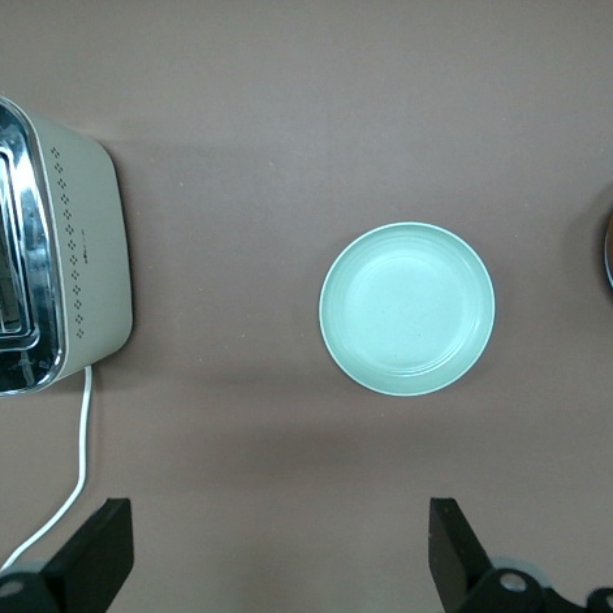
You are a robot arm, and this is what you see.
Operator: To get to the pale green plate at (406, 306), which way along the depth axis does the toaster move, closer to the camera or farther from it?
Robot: Farther.
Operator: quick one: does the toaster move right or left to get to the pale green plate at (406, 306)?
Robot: Right.
